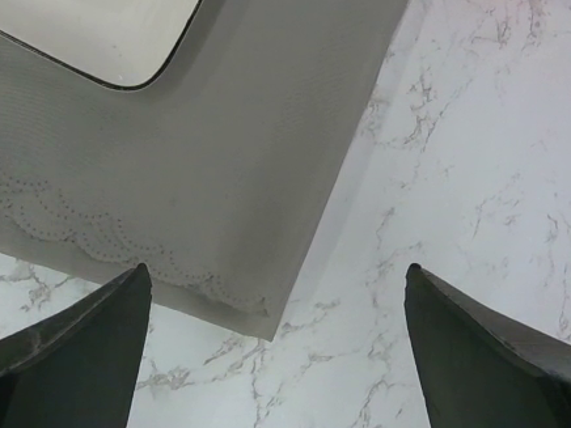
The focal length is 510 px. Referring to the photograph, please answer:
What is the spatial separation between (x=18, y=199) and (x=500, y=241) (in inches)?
12.21

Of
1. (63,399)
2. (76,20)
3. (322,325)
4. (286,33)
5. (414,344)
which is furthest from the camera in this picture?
(322,325)

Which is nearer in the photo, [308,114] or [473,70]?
[308,114]

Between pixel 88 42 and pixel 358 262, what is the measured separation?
0.20 meters

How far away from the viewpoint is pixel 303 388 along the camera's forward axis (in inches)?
12.68

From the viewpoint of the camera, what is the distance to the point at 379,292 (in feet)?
1.10

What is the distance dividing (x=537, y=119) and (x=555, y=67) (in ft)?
0.14

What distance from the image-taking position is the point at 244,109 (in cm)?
29.4

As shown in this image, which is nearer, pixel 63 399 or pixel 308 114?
pixel 63 399

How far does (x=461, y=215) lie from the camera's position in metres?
0.35

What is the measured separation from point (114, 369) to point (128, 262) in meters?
0.17

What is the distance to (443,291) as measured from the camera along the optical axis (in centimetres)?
12.2

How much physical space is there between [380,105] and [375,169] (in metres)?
0.04

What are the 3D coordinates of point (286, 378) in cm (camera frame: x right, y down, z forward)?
(0.0, 10.2, 31.8)

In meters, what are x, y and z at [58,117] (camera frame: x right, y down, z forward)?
(-0.118, -0.050, 0.264)

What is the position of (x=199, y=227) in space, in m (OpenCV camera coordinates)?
(-0.048, 0.007, 0.287)

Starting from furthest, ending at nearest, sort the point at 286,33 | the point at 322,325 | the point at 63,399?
the point at 322,325 > the point at 286,33 > the point at 63,399

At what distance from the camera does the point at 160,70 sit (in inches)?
10.04

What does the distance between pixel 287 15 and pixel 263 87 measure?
0.149ft

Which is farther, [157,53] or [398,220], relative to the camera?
[398,220]

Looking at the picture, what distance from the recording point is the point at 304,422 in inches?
12.72

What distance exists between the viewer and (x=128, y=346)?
0.13 m

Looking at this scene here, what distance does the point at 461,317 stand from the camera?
0.342ft
